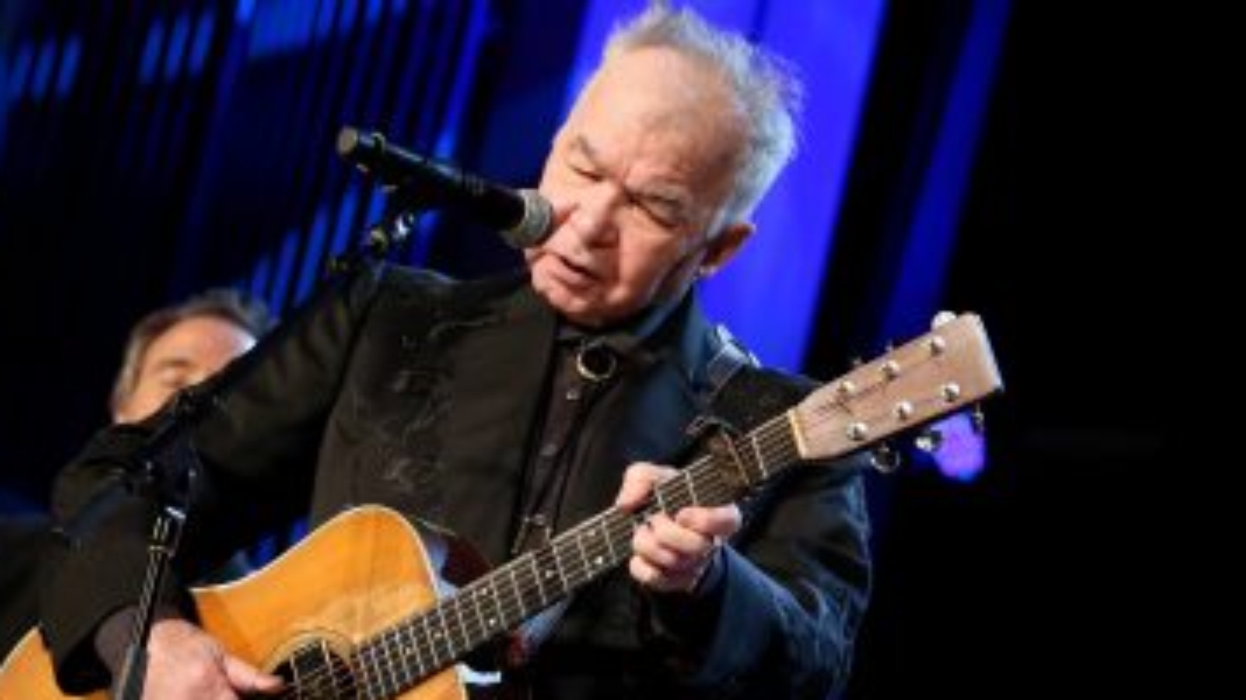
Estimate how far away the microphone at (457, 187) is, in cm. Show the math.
Edges: (339, 132), (552, 232)
True size across the view ≈ 26.2 cm
Size in the image = √((552 − 339)² + (232 − 132)²) = 235 px
Focal length ≈ 4000 px
Depth = focal length × true size / size in the image = 4000 × 26.2 / 235 = 446.0 cm
